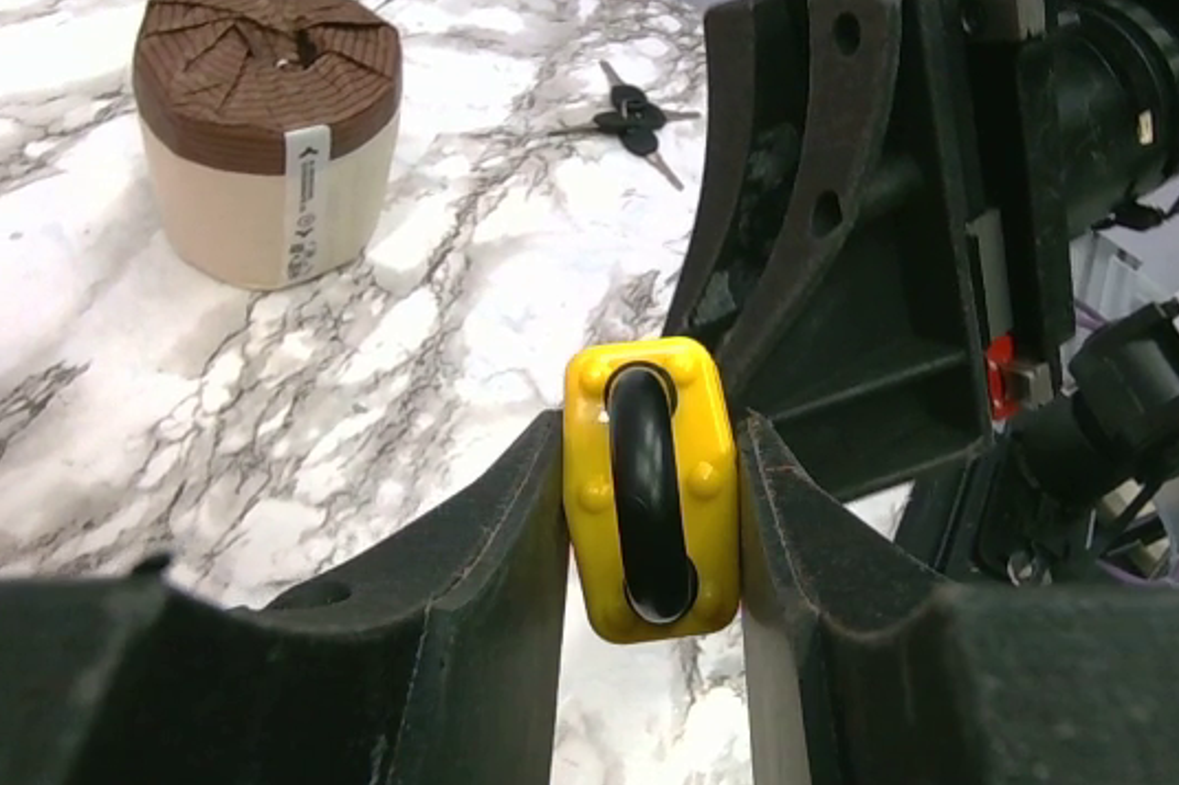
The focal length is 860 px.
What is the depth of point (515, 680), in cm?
10.3
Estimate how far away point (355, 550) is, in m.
0.381
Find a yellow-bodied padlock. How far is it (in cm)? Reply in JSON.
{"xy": [647, 449], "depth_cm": 11.9}
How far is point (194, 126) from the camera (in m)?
0.355
